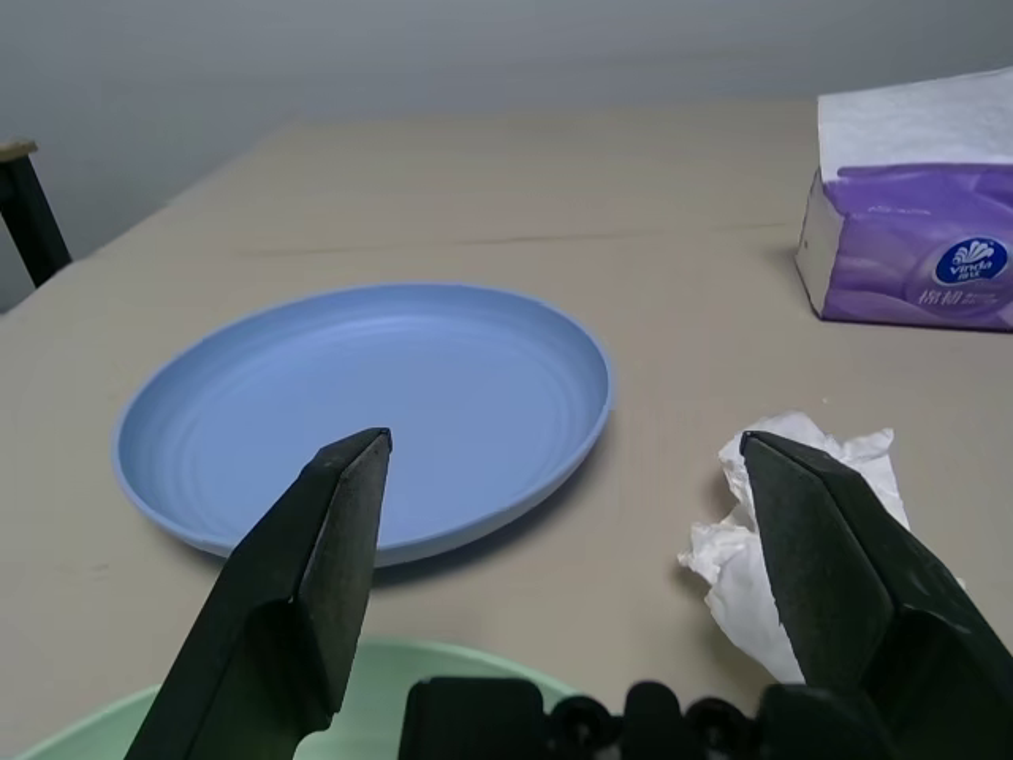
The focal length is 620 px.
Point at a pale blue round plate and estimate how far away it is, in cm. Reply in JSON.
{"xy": [374, 412], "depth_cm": 26.2}
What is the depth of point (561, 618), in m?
0.177
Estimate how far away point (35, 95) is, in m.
1.291
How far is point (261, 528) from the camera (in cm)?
8.6
